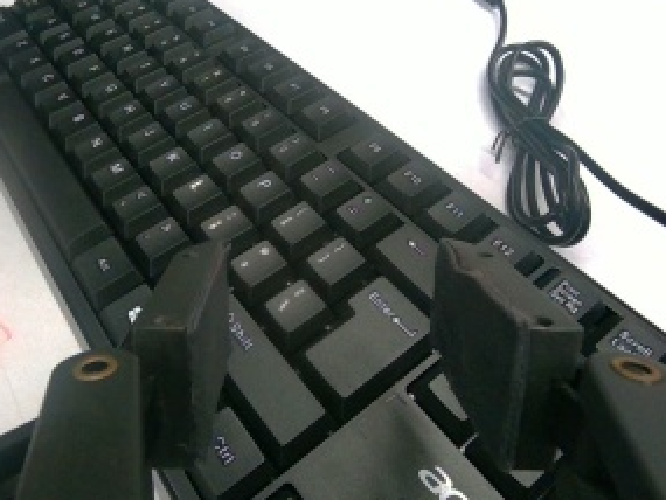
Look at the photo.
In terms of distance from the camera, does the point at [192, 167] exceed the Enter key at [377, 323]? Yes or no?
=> yes
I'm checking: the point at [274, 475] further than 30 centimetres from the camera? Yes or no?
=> no
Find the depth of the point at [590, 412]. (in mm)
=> Its depth is about 68 millimetres.
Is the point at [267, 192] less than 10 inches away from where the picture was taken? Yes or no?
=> yes
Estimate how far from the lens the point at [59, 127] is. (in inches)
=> Approximately 7.7 inches.
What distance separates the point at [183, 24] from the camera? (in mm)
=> It's about 242 millimetres away.
